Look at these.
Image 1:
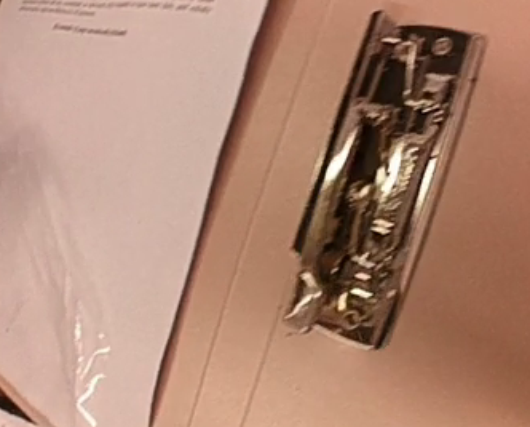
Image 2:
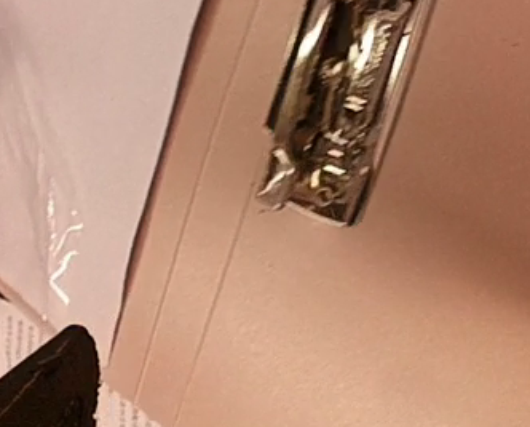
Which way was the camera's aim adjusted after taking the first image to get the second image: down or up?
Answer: Down
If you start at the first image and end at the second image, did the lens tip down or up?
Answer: Down
